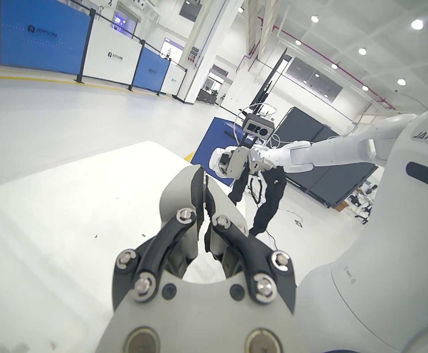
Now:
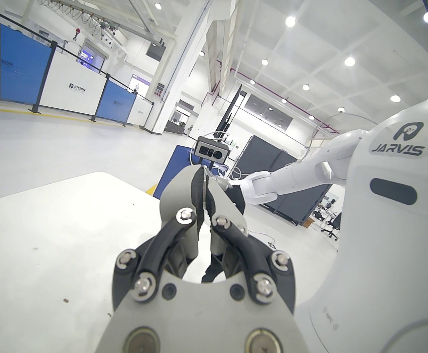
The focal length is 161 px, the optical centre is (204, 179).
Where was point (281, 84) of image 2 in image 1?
[333, 45]
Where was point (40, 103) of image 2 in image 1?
[83, 73]
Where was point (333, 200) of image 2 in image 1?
[375, 185]
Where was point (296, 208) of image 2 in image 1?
[331, 190]
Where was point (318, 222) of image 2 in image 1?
[353, 207]
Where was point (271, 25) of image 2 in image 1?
out of view
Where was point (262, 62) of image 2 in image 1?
[312, 19]
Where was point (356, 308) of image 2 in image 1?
[373, 268]
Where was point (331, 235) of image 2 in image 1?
[365, 222]
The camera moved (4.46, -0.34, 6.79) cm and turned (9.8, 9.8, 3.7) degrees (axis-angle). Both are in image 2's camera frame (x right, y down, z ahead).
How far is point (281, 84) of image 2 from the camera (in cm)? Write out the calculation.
Same point in image 1: (333, 45)
Lens distortion: too large to triangulate
Depth by eye ≈ 592.5 cm
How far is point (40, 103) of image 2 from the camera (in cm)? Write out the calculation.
Same point in image 1: (83, 73)
Lens distortion: too large to triangulate
Depth by eye ≈ 248.8 cm
